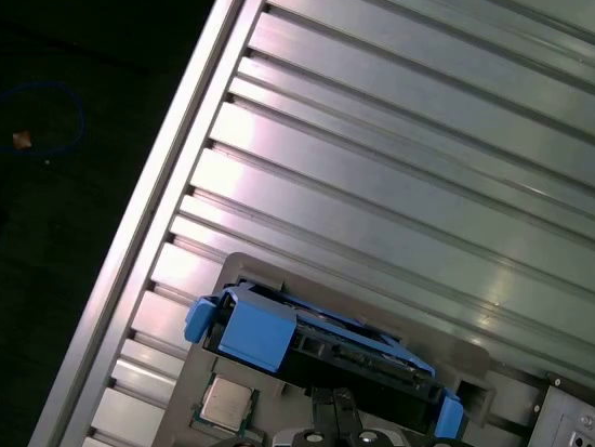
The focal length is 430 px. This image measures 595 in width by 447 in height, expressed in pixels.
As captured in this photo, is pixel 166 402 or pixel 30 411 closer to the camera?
pixel 166 402

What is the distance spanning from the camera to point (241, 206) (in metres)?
0.34

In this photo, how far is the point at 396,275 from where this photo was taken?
332mm

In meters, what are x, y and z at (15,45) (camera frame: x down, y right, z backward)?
(-0.479, -0.762, -1.178)

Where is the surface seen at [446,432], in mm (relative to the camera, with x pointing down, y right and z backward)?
(82, 59, -164)

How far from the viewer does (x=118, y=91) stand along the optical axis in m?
1.17

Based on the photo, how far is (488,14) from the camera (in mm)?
345

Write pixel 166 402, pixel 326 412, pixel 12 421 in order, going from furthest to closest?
pixel 12 421
pixel 166 402
pixel 326 412

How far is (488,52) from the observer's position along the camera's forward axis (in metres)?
0.34

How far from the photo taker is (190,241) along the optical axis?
1.097 ft

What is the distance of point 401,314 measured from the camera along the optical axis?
1.080 ft

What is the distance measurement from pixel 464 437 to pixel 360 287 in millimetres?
142

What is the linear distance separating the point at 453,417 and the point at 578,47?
0.33m

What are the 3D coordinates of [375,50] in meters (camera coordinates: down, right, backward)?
(-0.138, 0.063, -0.344)

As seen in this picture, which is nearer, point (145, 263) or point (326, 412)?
point (326, 412)

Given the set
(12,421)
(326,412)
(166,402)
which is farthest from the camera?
(12,421)

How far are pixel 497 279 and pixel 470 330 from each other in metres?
0.04

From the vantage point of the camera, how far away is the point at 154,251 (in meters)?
0.33

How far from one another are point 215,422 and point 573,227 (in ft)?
1.03

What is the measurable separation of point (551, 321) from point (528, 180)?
114 millimetres

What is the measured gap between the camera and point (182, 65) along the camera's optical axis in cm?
117.1

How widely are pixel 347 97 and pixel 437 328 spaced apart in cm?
19.4
